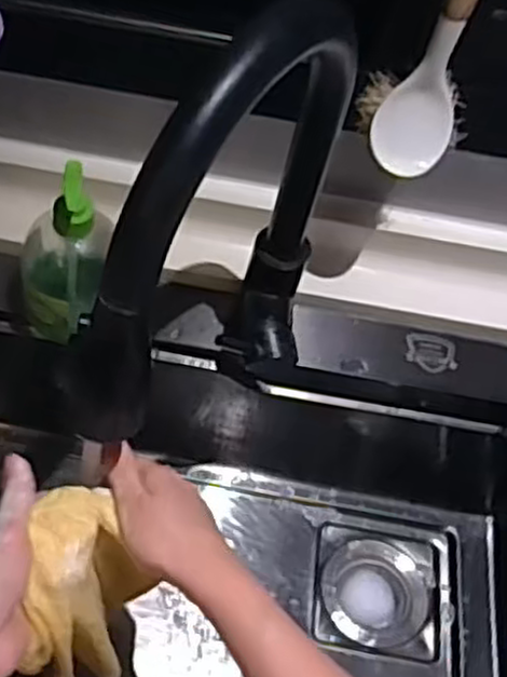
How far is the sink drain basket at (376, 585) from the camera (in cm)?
85.6
